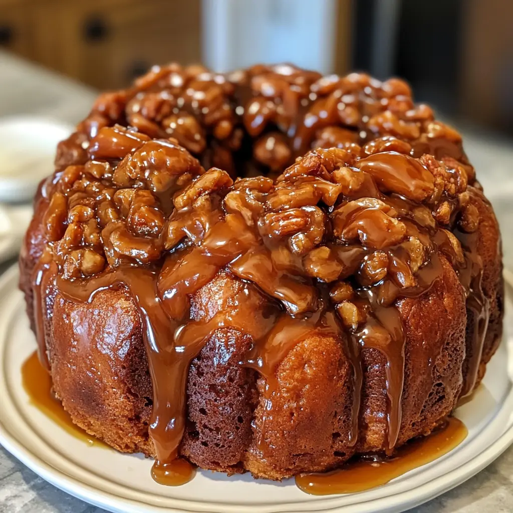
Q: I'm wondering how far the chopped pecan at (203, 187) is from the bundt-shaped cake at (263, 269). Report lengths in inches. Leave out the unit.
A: 2.1
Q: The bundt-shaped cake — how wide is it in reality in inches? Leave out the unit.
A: 9.2
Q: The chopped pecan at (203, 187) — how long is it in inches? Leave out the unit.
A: 1.2
